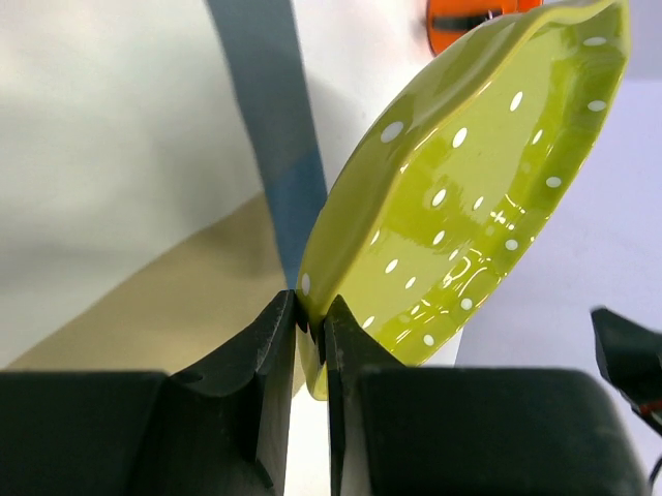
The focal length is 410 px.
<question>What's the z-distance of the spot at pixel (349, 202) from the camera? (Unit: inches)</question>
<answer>Approx. 4.5 inches</answer>
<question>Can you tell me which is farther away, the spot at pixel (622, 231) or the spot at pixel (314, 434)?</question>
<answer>The spot at pixel (622, 231)</answer>
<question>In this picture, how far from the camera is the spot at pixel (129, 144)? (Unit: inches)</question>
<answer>Approx. 7.1 inches</answer>
